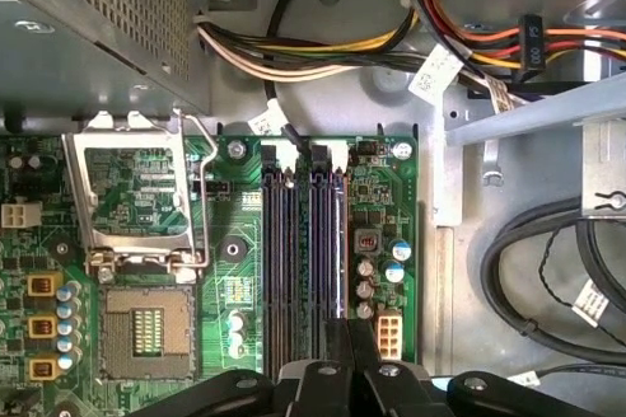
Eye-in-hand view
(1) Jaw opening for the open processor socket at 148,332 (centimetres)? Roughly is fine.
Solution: 4
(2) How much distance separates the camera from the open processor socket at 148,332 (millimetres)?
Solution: 221
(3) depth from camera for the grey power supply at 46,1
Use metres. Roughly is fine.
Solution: 0.08
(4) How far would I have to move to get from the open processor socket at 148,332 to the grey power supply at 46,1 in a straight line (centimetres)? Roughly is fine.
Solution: 17
